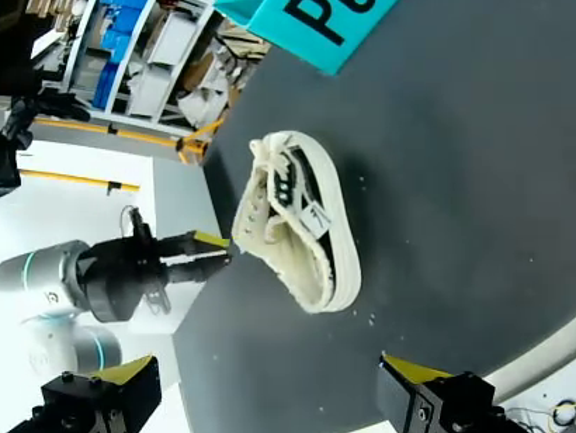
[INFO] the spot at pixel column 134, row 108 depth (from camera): 207.4 centimetres
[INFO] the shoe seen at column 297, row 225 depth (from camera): 30.4 centimetres
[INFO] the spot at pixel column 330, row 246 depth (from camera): 31.1 centimetres
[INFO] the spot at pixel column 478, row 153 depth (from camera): 23.7 centimetres
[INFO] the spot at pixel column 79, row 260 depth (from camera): 28.0 centimetres
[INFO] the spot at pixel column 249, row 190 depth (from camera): 37.4 centimetres
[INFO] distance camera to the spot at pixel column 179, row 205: 59.4 centimetres
